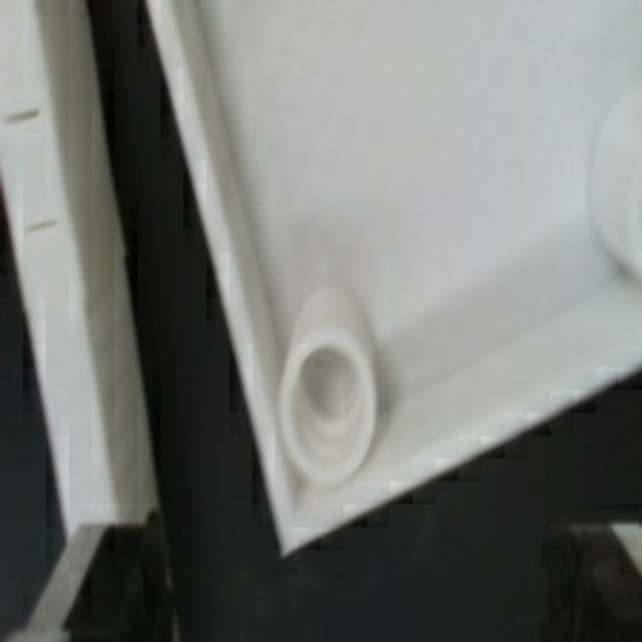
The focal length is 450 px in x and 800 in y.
Input: is there a blurred white strip here
Reply YES or NO.
Output: YES
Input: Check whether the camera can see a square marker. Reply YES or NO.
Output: NO
Input: Who's closer to the camera, the point at (247, 460) or the point at (265, 408)?
Output: the point at (265, 408)
Input: Compared with the point at (316, 611), is the point at (336, 50) farther from the camera? Reply YES or NO.
Output: NO
